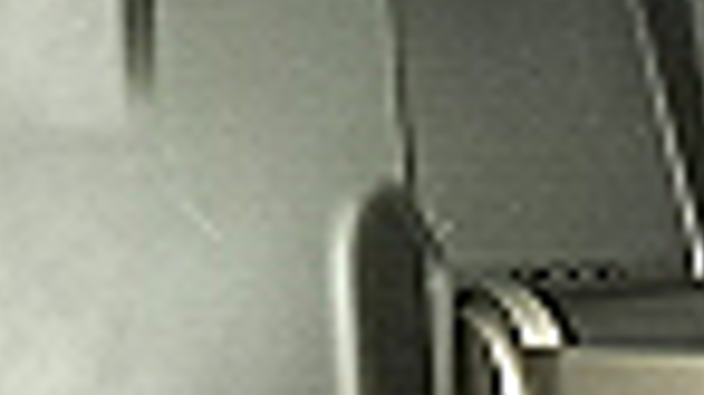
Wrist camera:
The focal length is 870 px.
what is distance between the spot at pixel [380, 245] and the spot at pixel [216, 303]
[A] 0.125 m
[B] 0.191 m
[C] 0.082 m
Answer: [C] 0.082 m
From the camera, how far is the spot at pixel [216, 303]?
[A] 0.613 m
[B] 0.929 m
[C] 0.404 m
Answer: [C] 0.404 m
Tell me the distance between the camera and the spot at pixel [564, 293].
[A] 0.368 m
[B] 0.540 m
Answer: [A] 0.368 m
